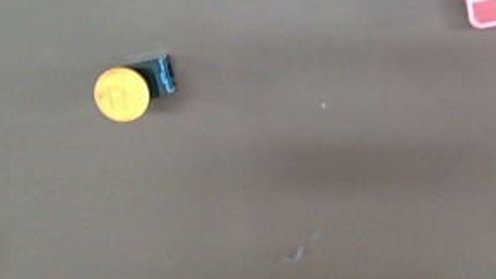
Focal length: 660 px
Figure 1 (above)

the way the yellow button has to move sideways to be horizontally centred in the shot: right.
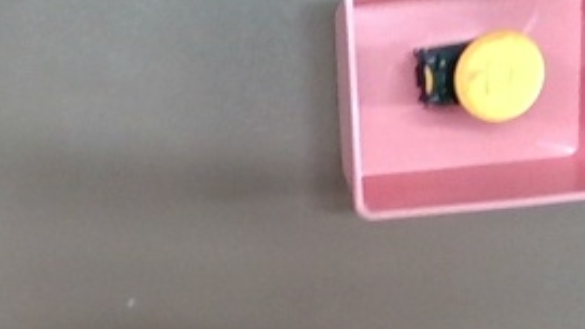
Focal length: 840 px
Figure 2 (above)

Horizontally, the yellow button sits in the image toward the right.
